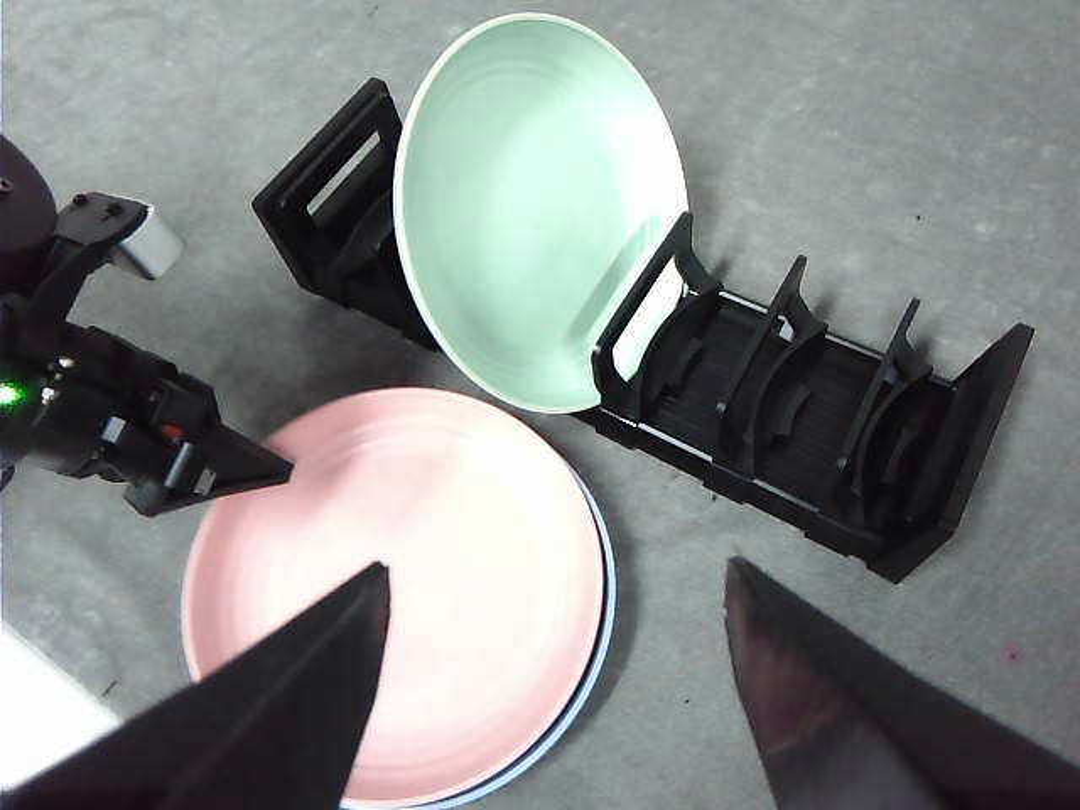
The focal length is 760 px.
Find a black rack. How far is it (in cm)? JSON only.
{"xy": [827, 431], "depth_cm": 42.3}
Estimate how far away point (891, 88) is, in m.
0.55
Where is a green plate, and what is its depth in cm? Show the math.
Location: (542, 186)
Edges: (456, 360), (602, 39)
Size in the image = √((602 − 456)² + (360 − 39)²) = 353 px
Real size ≈ 18.6 cm
Distance from the camera = focal length × real size ÷ size in the image = 760 × 18.6 ÷ 353 = 40.0 cm
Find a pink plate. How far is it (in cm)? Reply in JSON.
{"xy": [426, 481], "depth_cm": 42.6}
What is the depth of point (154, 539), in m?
0.43
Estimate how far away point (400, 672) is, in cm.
38.1
